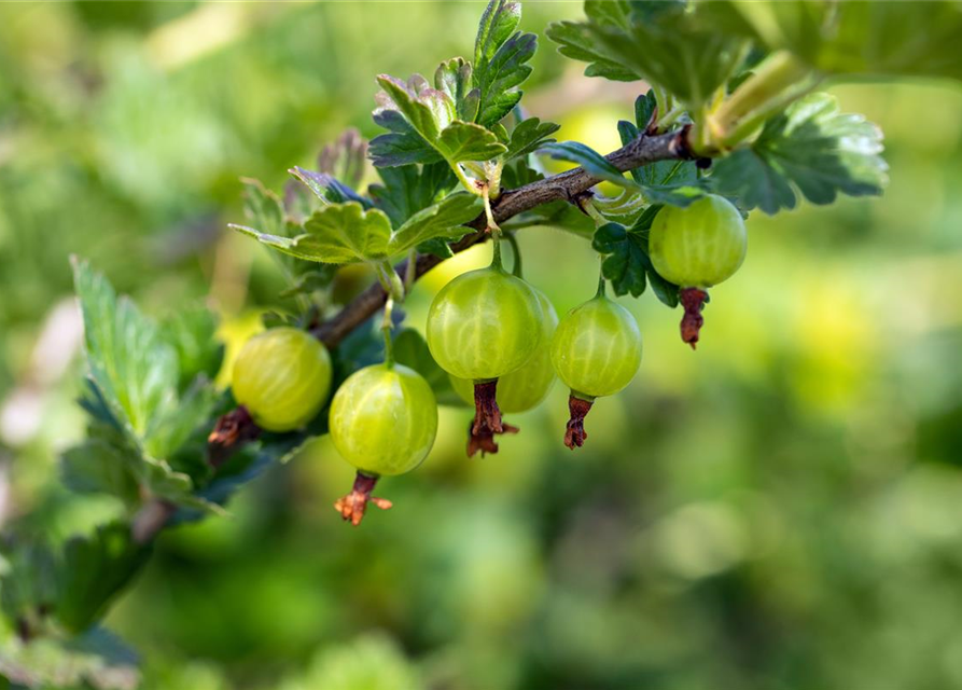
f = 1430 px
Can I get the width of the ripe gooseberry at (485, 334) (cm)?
1.5 cm
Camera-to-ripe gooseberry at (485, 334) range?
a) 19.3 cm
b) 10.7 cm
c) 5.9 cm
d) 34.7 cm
a
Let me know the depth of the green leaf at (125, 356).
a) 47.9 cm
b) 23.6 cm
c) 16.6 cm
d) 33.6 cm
b
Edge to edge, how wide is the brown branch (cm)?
0.3 cm
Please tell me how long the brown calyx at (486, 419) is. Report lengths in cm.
1.1 cm
